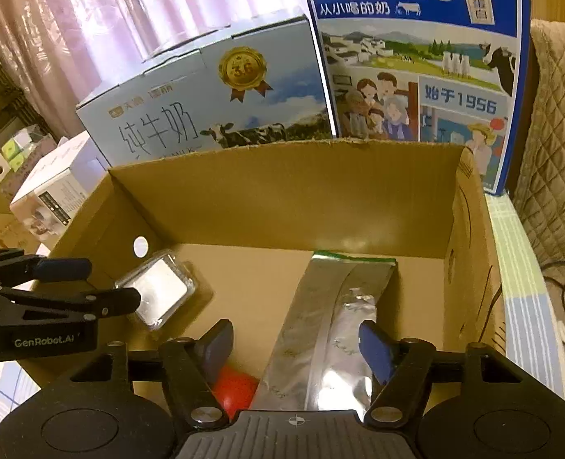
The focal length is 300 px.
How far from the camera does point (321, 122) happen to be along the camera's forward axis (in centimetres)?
31.2

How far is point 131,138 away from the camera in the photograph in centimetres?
31.3

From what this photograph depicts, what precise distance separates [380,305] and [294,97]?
215 millimetres

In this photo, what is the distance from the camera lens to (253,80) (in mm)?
275

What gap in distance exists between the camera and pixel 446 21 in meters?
0.19

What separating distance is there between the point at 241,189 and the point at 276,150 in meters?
0.06

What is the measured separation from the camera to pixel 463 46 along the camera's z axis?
0.20m

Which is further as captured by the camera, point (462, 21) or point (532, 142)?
point (532, 142)

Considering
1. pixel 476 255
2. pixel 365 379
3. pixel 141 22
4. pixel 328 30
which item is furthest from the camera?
pixel 141 22

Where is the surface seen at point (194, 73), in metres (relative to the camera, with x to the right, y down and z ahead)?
(-0.087, -0.153, 0.265)

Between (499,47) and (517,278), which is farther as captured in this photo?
(517,278)

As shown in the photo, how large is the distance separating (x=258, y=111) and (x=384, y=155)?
6.24 inches

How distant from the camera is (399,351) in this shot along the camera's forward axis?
0.295ft

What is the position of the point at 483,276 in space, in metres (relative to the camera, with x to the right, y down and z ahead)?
(0.092, 0.020, 0.118)

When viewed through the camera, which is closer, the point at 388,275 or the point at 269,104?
the point at 388,275

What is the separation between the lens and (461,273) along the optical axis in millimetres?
165

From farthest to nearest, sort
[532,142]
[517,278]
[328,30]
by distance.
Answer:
[532,142]
[328,30]
[517,278]

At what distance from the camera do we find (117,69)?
1117 mm

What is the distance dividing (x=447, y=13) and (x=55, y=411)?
0.33 metres

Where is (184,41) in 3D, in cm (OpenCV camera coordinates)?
(-11.6, -22.1, 29.8)

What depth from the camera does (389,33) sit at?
24.0 cm

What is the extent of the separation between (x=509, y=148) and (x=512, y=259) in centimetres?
11.2

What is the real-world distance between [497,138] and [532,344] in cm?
19.6
